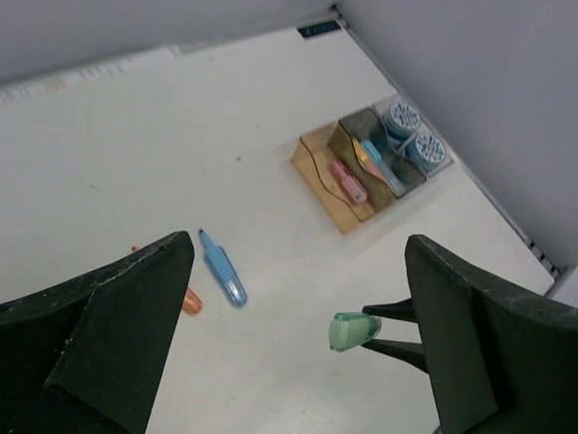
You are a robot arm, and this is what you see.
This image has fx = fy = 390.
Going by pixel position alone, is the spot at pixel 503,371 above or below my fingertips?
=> The spot at pixel 503,371 appears below the fingertips in the camera image.
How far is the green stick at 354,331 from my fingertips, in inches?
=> Close to 6.2 in.
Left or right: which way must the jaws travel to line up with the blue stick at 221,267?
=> Left, that's it.
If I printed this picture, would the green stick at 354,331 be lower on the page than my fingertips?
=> Yes.
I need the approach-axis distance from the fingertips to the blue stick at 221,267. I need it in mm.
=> 174 mm from the fingertips.
